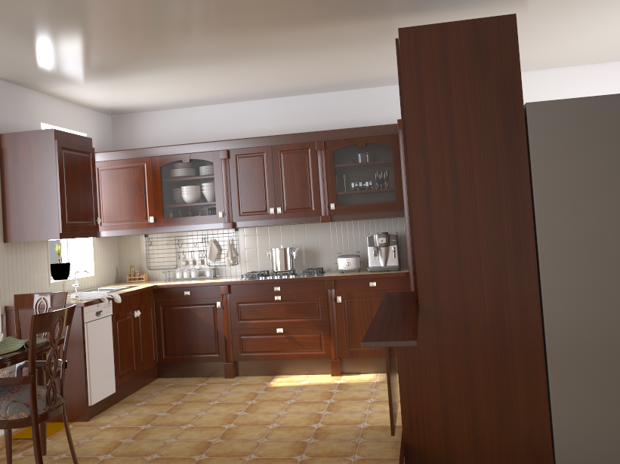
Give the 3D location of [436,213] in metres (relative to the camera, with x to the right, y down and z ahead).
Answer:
(0.62, -0.09, 3.30)

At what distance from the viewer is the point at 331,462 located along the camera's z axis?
11.5 ft

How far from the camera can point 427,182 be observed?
3.31 m

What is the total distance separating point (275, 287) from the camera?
5587 millimetres

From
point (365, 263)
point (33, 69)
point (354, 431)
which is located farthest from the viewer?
point (365, 263)

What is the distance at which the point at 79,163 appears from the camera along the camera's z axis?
488 centimetres

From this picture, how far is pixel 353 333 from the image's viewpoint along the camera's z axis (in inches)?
217

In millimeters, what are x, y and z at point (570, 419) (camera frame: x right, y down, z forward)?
(1219, 875, 3227)

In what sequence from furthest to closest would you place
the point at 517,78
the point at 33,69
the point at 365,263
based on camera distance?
the point at 365,263 → the point at 33,69 → the point at 517,78

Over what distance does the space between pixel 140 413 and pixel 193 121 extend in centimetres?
282

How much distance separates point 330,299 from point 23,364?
2.81 m

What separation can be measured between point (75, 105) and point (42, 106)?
53cm

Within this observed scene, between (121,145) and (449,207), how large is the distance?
408 centimetres

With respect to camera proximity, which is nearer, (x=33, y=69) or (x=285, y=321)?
(x=33, y=69)

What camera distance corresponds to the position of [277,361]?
563 cm

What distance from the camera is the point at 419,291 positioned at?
3.33m

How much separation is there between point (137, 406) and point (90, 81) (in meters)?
2.46

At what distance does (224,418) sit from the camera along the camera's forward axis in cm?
445

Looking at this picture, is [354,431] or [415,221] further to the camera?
[354,431]

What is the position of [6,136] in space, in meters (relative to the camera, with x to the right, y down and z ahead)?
(-2.16, -0.68, 4.65)

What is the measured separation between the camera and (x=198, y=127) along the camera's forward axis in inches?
248

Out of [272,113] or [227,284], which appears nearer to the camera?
[227,284]

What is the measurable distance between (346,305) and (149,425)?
188 cm
